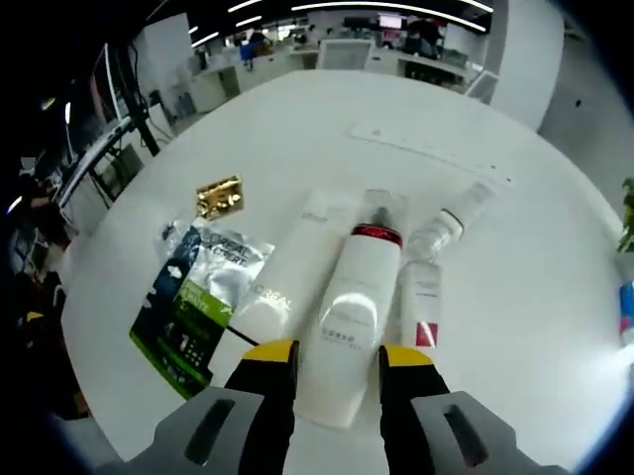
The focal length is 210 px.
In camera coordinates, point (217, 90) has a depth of 2.183 meters.
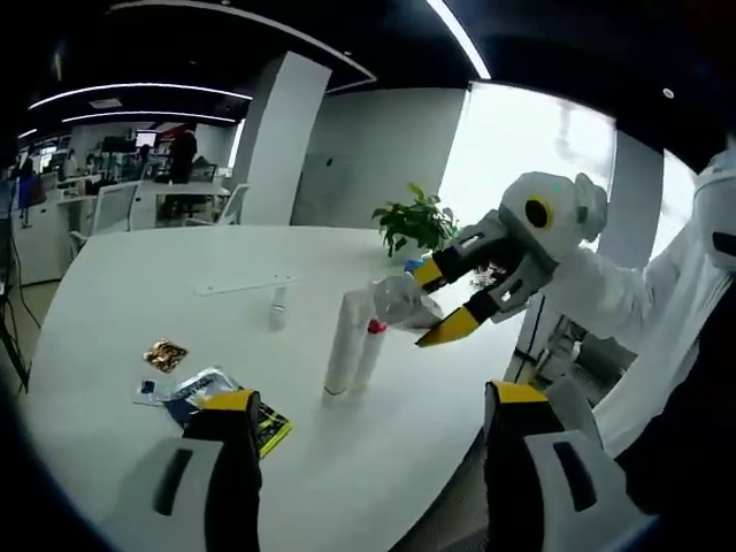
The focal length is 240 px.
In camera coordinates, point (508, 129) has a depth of 1.934 meters.
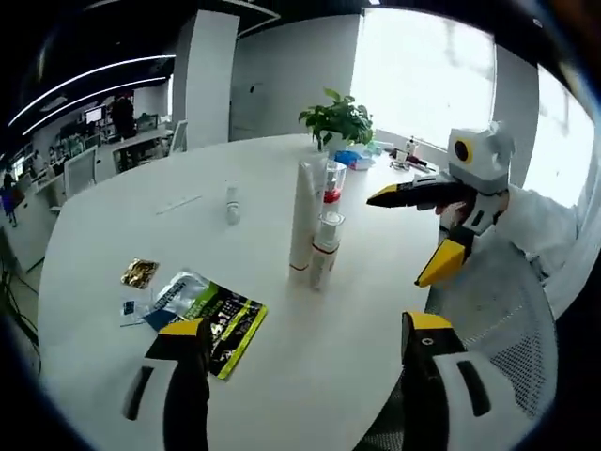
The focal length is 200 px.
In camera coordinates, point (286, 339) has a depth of 0.215 meters.
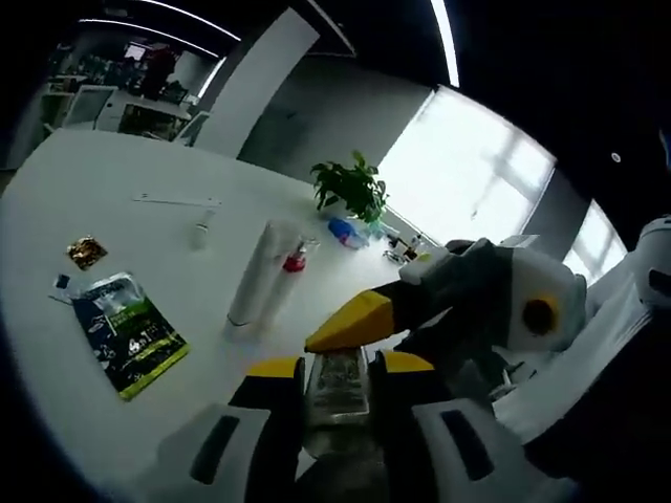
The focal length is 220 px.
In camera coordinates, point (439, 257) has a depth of 0.117 meters.
